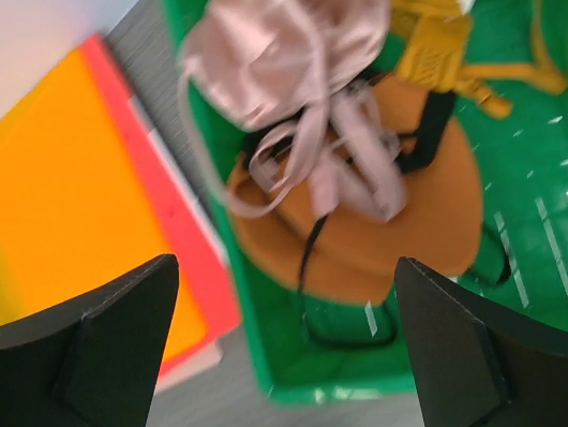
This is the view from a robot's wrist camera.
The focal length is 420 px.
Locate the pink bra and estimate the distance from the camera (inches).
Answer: (280, 35), 11.8 in
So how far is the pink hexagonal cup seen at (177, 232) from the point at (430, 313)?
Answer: Not in the image
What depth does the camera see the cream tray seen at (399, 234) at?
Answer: No cream tray visible
